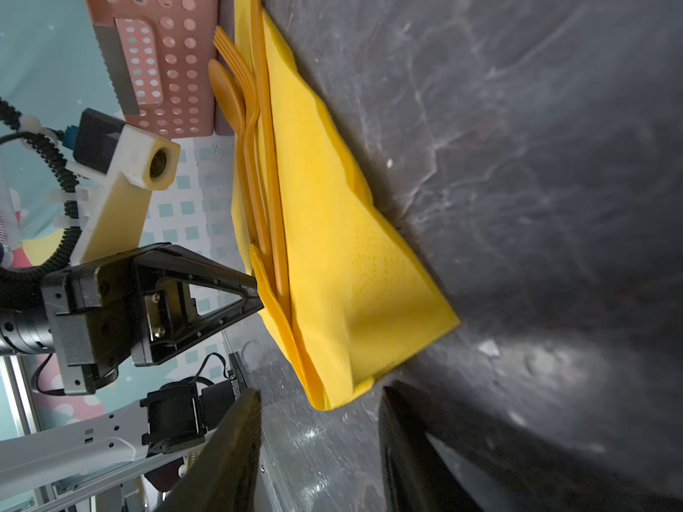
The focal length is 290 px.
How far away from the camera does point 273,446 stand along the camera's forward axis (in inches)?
12.49

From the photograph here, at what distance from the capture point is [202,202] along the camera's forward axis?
0.707 metres

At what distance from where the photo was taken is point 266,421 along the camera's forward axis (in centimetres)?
34.2

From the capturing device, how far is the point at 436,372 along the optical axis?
0.077m

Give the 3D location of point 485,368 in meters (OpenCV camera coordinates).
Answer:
(0.030, 0.022, 0.064)

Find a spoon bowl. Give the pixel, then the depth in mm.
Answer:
[226,88], 174 mm

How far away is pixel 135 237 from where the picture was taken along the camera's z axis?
18.6 cm

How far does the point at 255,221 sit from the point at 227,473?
0.154m

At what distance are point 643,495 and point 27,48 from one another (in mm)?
930

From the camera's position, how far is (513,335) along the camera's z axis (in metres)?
0.057

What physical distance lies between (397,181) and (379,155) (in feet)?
0.033

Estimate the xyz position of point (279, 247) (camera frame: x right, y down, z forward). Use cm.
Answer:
(-3.5, -0.5, 15.9)

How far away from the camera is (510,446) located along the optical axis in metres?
0.062

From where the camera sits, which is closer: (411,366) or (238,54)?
(411,366)

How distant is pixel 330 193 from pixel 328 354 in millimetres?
64

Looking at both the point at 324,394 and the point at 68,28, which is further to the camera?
the point at 68,28

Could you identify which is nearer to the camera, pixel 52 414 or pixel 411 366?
pixel 411 366

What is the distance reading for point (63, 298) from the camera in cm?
13.8

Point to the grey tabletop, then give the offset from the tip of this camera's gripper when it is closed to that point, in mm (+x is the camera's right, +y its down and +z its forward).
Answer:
[539,177], offset (40, -59, -48)
